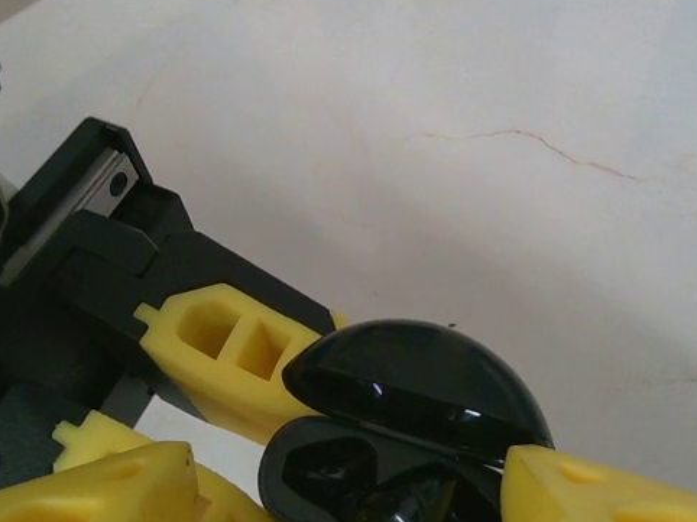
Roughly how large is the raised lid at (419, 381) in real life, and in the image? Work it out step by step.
Physical size ≈ 4.1 cm
Edges: (311, 346), (546, 423)
Apparent size = sqrt((546 - 311)^2 + (423 - 346)^2) = 247 px
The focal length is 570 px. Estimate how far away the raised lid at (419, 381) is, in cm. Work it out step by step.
Depth = focal length * physical size / apparent size = 570 * 4.1 / 247 = 9.5 cm
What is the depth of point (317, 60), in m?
0.39
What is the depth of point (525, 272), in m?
0.28
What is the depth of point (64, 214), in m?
0.12
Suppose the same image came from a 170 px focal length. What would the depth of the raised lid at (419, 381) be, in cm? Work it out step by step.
Depth = focal length * physical size / apparent size = 170 * 4.1 / 247 = 2.8 cm
